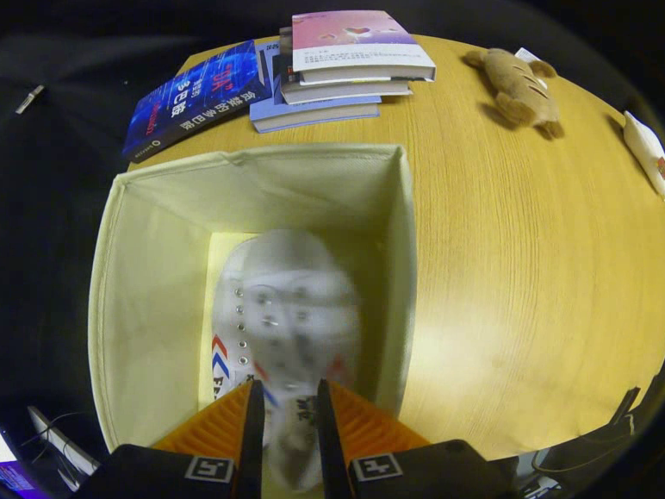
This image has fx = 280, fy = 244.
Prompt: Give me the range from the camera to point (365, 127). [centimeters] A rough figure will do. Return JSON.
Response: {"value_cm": 24}

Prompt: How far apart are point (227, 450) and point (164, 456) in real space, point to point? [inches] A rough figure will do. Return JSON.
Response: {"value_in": 1}

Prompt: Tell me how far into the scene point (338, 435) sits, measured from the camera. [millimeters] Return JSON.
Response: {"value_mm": 82}

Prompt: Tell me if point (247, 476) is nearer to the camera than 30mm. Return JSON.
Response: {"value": false}

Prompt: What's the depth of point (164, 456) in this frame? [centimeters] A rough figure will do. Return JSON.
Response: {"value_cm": 5}

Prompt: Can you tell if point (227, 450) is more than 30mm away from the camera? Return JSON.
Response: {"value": true}

